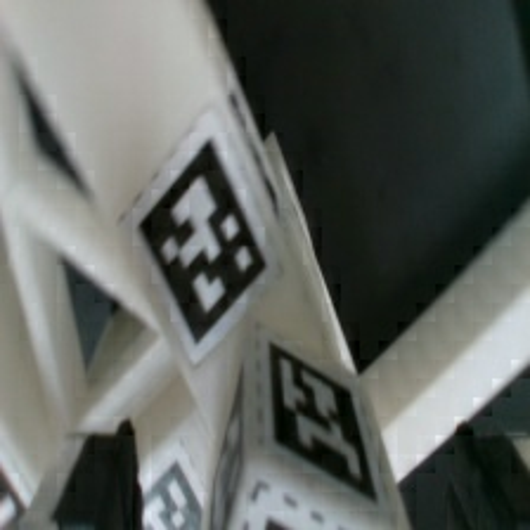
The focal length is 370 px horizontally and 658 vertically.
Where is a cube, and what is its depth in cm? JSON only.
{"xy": [301, 450], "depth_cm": 7.0}
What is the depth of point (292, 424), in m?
0.074
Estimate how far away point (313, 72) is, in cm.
17.2
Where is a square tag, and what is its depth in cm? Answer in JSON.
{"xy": [202, 225], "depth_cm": 8.8}
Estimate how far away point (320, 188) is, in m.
0.184
